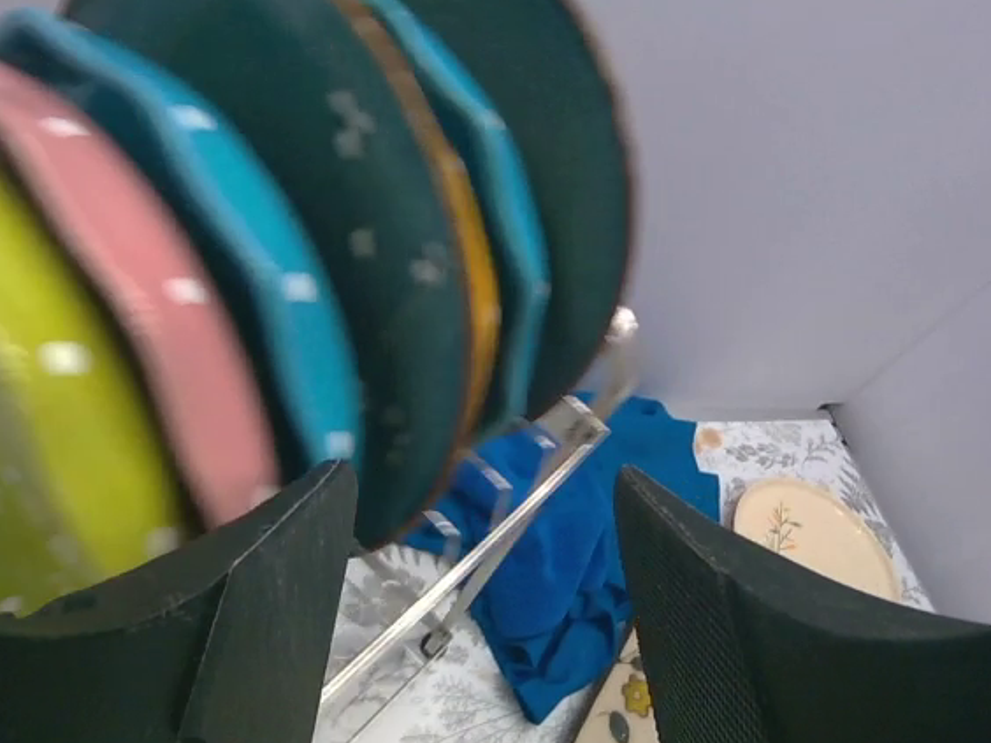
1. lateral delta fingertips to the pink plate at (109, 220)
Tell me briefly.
Maybe 78 mm left.
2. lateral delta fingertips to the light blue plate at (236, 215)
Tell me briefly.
Maybe 57 mm left.
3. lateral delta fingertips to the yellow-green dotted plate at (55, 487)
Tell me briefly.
Maybe 81 mm left.
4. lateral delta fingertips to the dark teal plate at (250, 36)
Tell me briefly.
Maybe 66 mm left.
